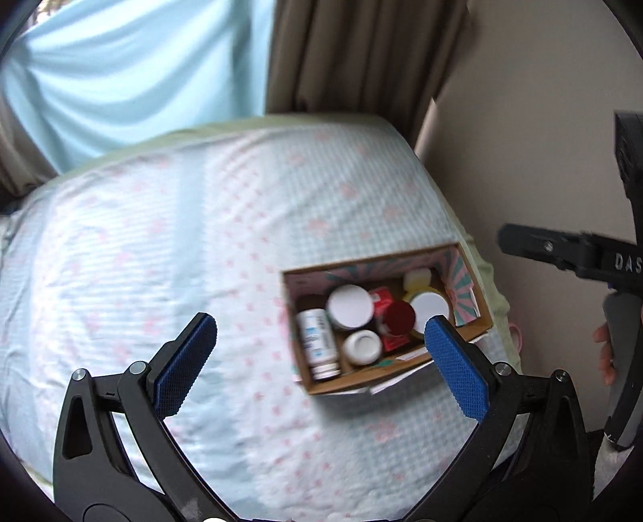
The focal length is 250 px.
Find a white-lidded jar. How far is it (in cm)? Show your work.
Pixel: (350, 307)
Opposite edges: (342, 286), (358, 329)
Apparent size = sqrt((358 - 342)^2 + (329 - 286)^2) = 46 px
True size: about 7.2 cm
Distance from the camera = focal length * true size / apparent size = 250 * 7.2 / 46 = 39.1 cm
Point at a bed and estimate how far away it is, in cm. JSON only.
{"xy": [160, 249], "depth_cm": 43.6}
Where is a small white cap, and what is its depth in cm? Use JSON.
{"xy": [363, 345], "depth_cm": 35.4}
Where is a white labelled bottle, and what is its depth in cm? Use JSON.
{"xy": [318, 341], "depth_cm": 35.0}
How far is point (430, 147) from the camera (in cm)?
80.7
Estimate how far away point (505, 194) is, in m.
0.54
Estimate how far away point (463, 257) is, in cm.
37.9
